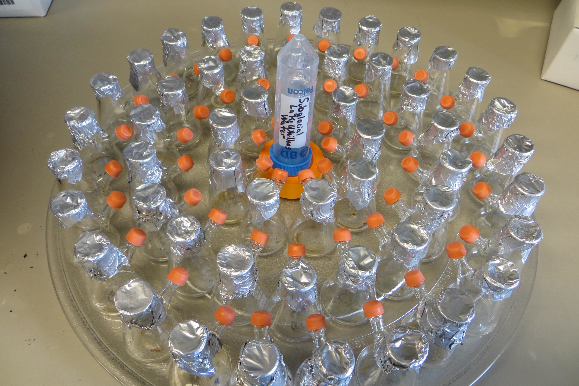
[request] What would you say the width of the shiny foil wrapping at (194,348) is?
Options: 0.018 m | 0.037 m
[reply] 0.037 m
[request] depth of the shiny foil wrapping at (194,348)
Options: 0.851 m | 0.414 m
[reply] 0.414 m
